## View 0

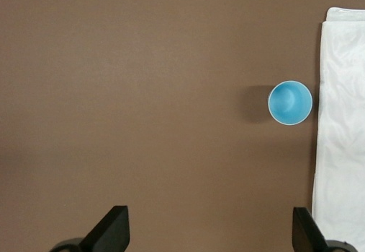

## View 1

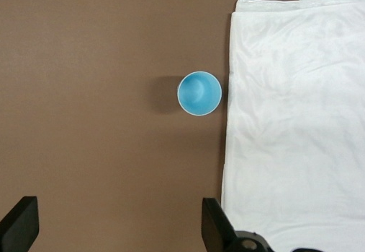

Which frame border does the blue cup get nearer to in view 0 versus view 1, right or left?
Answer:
Right
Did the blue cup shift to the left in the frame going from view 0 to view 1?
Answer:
Yes
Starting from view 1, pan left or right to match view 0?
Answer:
Left
